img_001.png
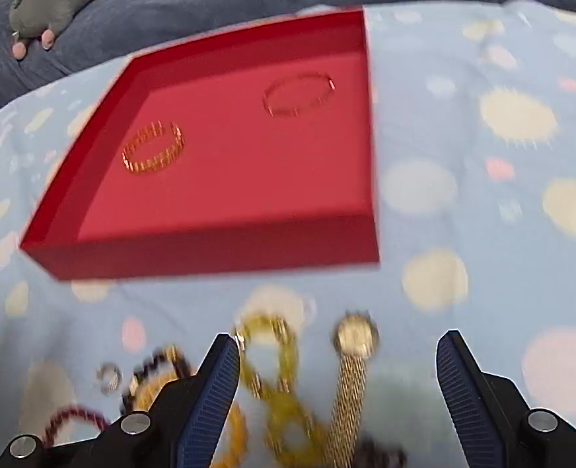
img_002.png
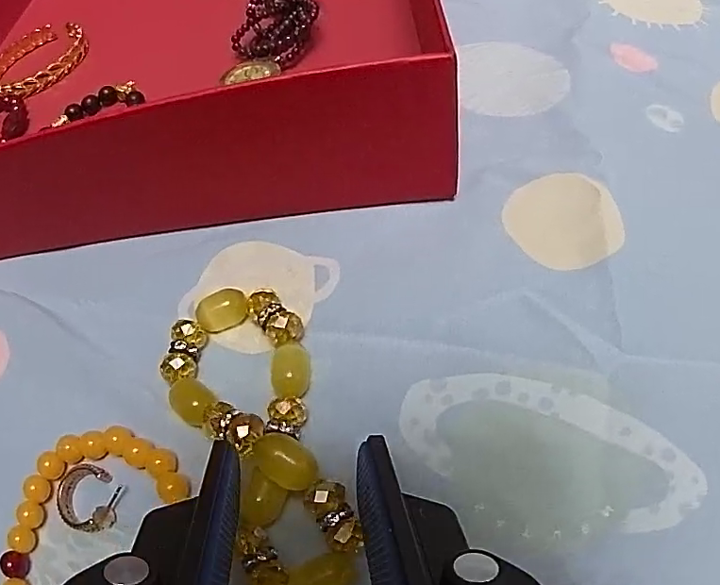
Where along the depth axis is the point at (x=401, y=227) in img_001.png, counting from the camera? The depth is 0.231 m.
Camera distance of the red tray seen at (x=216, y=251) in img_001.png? Estimated at 0.220 m.
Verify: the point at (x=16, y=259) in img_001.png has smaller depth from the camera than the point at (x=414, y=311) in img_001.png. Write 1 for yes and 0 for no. 0
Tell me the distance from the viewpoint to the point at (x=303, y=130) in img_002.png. The depth is 0.143 m.
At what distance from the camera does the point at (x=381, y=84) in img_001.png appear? 0.323 m or so.
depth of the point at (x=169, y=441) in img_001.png It's about 0.073 m away.
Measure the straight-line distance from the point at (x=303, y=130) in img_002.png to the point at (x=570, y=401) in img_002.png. Around 0.092 m.
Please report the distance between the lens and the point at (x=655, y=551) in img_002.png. Maybe 0.108 m.
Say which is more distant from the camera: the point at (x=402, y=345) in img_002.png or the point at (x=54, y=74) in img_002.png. The point at (x=54, y=74) in img_002.png lies farther out.
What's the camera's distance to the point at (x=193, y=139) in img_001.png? It's about 0.339 m away.
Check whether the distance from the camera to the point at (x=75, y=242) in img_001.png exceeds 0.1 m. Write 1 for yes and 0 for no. 1
